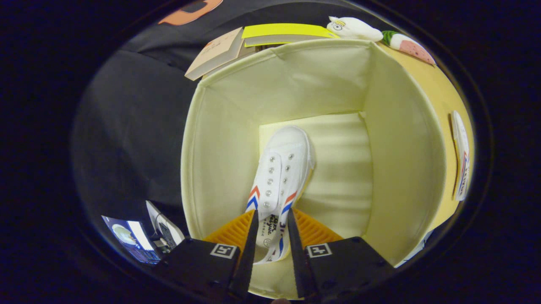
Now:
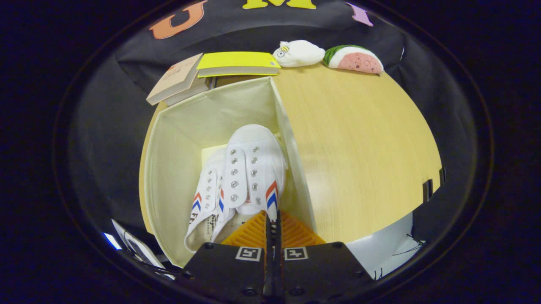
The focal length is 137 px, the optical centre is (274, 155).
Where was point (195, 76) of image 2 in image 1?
[242, 45]
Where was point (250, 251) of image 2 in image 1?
on the gripper
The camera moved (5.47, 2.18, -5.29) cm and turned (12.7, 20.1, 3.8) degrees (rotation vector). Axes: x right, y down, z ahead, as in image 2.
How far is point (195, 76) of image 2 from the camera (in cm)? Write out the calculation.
Match in image 1: (242, 45)
Lens distortion: too large to triangulate
Estimated depth ~ 28.0 cm
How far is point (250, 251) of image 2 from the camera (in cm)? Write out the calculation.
Match in image 1: it moves with the camera, so can't triangulate
Estimated depth ~ 6.3 cm
